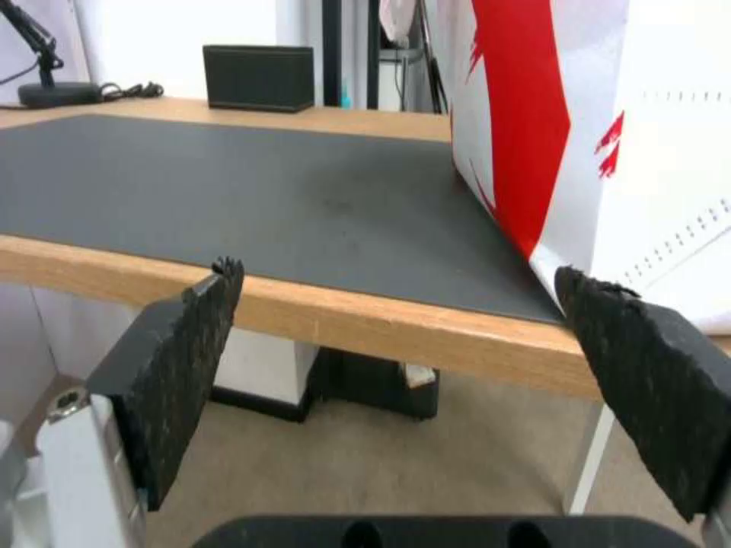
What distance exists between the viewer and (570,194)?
188mm

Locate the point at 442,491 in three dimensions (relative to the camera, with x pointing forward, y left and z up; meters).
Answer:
(1.105, -0.225, -0.482)

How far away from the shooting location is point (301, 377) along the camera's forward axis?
1.26m

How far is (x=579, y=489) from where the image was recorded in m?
1.01

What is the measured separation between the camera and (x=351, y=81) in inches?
49.63

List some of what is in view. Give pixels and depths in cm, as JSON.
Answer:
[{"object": "bag", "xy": [608, 138], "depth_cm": 16.8}]

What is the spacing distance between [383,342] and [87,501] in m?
0.16

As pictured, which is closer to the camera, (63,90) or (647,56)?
(647,56)

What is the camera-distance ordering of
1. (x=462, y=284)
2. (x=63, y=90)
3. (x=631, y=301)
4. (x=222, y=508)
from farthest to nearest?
(x=222, y=508) > (x=63, y=90) > (x=462, y=284) > (x=631, y=301)

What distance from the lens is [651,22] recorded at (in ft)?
0.51

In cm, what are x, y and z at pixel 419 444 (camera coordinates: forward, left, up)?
(122.6, -17.1, -41.8)

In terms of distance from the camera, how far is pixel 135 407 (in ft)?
0.25

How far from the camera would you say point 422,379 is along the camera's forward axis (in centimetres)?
129.7

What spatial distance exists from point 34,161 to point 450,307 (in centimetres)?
51.4

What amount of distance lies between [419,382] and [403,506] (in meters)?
0.33

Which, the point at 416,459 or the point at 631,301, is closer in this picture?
the point at 631,301

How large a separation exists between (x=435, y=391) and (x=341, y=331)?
3.767ft

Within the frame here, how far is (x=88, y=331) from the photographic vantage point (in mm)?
1364
